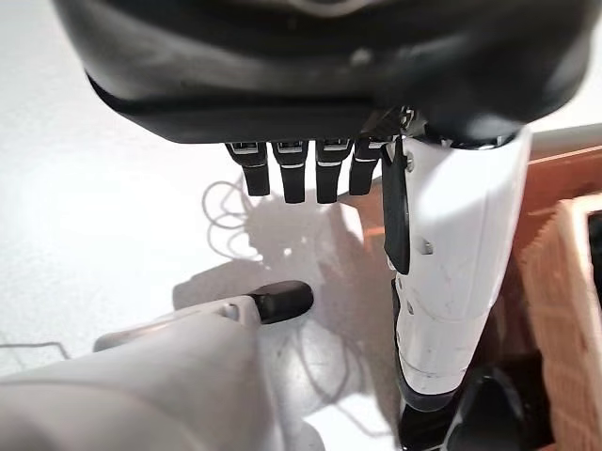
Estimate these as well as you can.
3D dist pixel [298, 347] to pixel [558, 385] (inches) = 15.1
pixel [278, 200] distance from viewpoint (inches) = 22.7
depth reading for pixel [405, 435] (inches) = 19.3
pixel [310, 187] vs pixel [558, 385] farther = pixel [310, 187]
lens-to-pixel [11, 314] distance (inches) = 18.8
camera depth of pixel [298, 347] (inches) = 20.5
